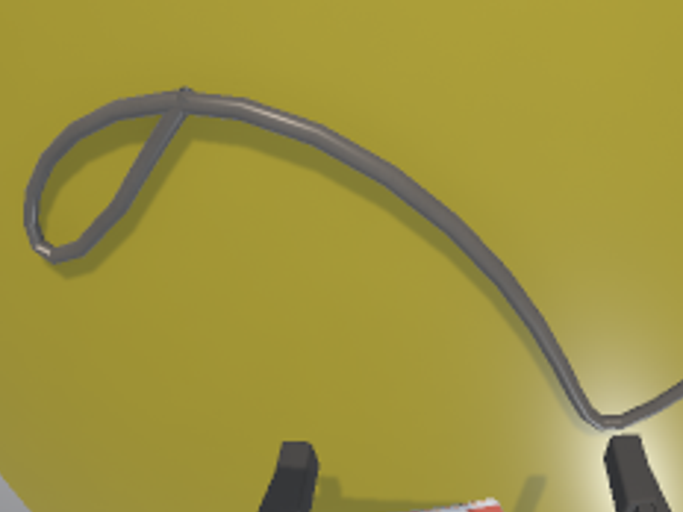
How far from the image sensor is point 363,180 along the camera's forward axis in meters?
0.115

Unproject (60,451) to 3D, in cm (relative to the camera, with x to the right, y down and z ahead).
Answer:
(-13.6, 9.0, 21.3)

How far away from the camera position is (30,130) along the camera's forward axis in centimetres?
12.3

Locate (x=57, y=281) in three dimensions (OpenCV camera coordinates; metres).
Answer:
(-0.090, 0.008, 0.150)

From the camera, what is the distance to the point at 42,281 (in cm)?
15.2

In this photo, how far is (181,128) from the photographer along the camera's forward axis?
0.378 ft

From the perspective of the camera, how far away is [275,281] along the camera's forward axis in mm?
134

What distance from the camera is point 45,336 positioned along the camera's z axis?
0.167m

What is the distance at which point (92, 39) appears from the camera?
0.107 m

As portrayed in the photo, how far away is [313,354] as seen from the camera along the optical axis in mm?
146

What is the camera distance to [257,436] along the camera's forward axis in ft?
0.568
